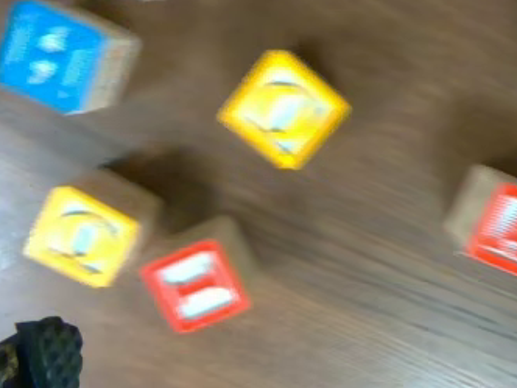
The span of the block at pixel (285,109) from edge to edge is 3.4 cm.
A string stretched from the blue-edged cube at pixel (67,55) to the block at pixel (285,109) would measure 7.5 cm.
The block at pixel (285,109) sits 17.2 cm from the camera.
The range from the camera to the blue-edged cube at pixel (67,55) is 16.9 cm.
